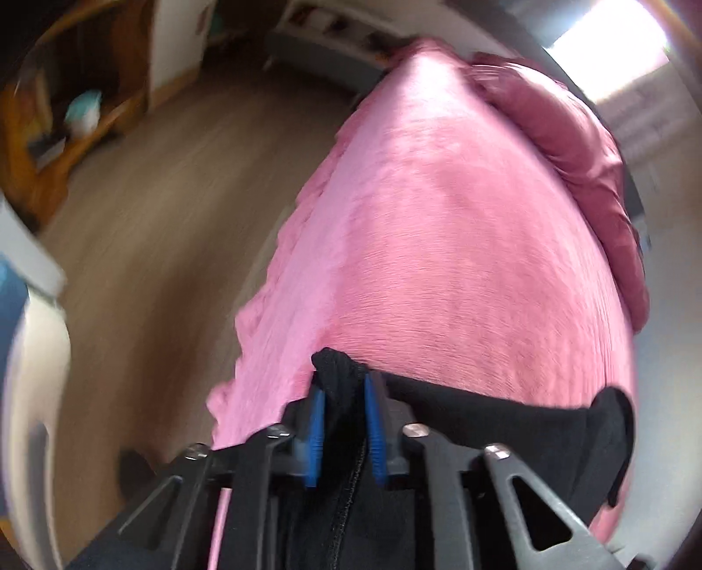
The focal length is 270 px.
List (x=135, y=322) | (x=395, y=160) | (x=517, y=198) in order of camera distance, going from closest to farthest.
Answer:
(x=395, y=160) < (x=517, y=198) < (x=135, y=322)

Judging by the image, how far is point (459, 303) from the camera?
185mm

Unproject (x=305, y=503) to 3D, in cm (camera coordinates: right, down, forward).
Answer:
(-2.0, 9.1, 9.9)

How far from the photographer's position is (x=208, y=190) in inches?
24.33

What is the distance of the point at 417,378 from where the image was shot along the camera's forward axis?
0.148m

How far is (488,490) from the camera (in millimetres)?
57

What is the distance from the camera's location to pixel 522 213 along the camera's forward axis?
29.7 cm

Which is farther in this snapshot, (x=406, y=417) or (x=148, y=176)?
(x=148, y=176)

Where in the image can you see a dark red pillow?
(584, 154)

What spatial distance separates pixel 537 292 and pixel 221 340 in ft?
1.874

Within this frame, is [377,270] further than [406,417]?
Yes

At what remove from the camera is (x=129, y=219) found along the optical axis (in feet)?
1.663

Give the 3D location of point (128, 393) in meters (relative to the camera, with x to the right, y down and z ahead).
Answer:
(-0.467, 0.187, 0.409)

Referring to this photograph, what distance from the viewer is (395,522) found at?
10.3cm

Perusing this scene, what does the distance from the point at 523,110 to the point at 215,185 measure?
2.961 feet

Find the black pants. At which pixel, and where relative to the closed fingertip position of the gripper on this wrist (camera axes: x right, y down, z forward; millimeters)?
(505, 417), offset (105, 39, 14)

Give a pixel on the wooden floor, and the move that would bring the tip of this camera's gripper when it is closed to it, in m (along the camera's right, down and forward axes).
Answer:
[176, 211], offset (-0.446, -0.283, 0.435)

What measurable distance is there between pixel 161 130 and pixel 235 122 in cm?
27.7

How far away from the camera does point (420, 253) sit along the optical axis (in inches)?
7.22

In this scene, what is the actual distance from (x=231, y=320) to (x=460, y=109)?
0.638 metres
